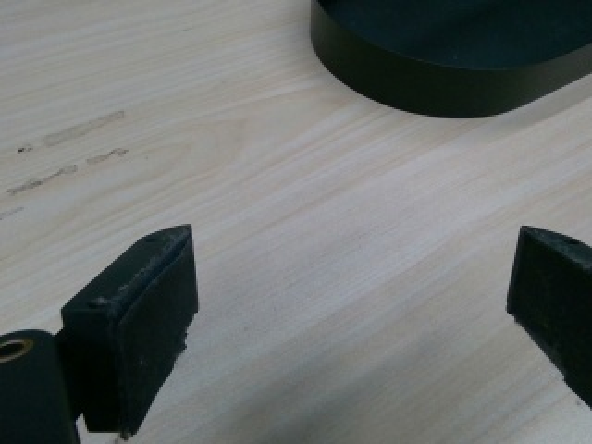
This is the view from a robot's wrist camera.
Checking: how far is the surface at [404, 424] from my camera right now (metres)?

0.131 metres

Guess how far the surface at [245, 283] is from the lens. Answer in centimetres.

16.0 centimetres

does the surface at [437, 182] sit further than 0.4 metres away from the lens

no

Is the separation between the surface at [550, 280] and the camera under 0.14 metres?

yes

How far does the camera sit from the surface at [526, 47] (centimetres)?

24.4 centimetres

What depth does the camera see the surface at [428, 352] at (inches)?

5.7 inches

